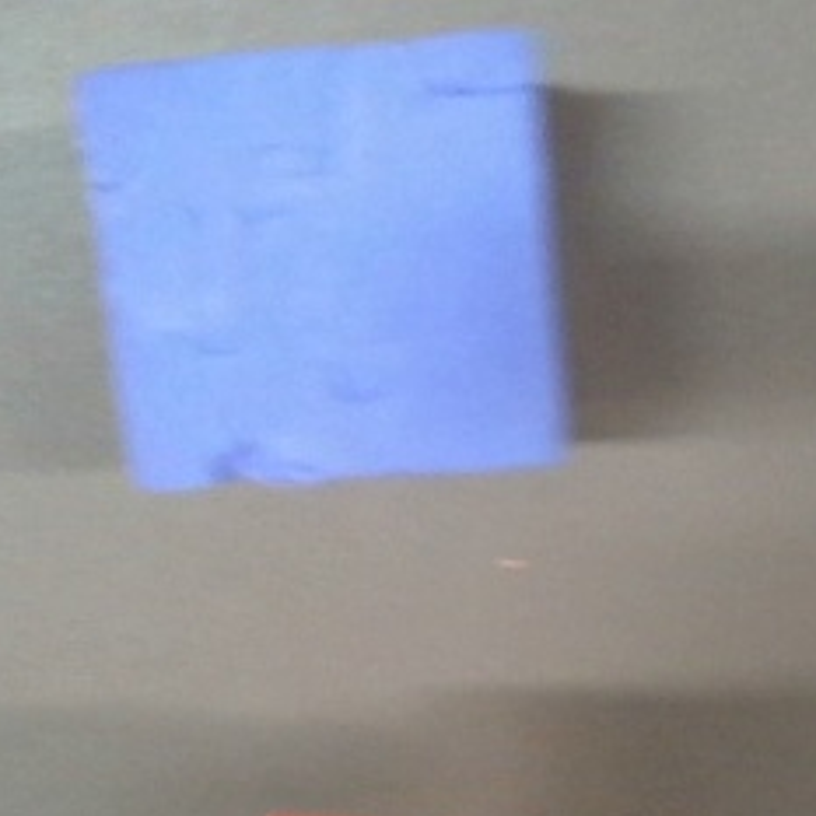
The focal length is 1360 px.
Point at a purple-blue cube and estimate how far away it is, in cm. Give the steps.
Position in the image: (323, 222)
Endpoints: (103, 285), (550, 245)
Size in pixels = sqrt((550 - 103)**2 + (285 - 245)**2) = 449 px
True size ~ 6.1 cm
Depth = focal length * true size / size in pixels = 1360 * 6.1 / 449 = 18.5 cm
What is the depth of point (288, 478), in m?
0.19
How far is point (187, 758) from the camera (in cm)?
26.6
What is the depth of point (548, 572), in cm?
25.7
